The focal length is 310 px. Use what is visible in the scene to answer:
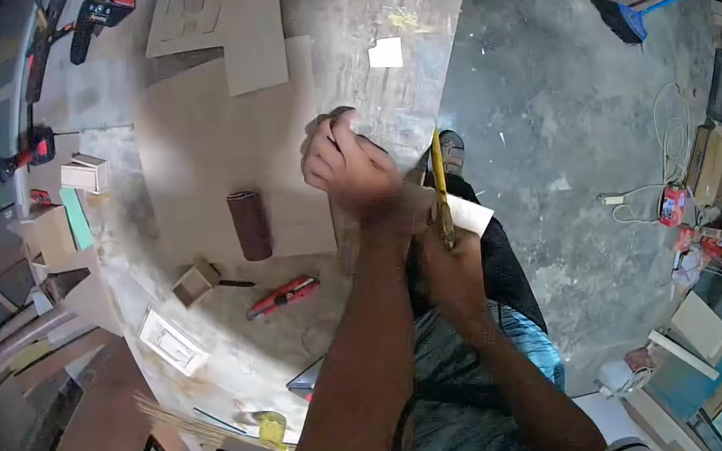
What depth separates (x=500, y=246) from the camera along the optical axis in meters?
0.656

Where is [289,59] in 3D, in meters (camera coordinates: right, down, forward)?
(-0.100, -0.217, 0.353)

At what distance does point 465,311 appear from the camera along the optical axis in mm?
307

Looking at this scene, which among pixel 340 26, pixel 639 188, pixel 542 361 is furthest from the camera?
pixel 639 188

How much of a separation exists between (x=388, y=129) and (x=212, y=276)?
0.370m

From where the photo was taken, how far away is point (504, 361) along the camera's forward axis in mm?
289

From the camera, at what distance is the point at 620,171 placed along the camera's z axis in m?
1.112

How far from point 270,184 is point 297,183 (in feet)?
0.134

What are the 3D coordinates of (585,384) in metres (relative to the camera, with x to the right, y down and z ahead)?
(1.641, 1.203, 1.601)

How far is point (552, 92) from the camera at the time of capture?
1033 mm

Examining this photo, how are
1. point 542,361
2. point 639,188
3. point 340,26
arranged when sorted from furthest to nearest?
point 639,188 > point 542,361 > point 340,26

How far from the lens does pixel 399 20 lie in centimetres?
33.2

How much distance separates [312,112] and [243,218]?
0.595ft

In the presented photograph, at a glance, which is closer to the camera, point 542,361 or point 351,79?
point 351,79

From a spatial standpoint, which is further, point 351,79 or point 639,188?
point 639,188

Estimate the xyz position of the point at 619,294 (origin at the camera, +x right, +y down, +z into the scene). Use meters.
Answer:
(1.607, 0.425, 1.378)

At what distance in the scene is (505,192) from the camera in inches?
48.01

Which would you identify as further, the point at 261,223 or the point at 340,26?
the point at 261,223

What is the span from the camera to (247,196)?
1.343ft

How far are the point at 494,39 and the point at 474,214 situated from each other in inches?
38.71

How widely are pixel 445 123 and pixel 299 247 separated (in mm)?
897

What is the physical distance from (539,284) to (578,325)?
52.9 cm

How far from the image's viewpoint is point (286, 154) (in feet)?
1.349
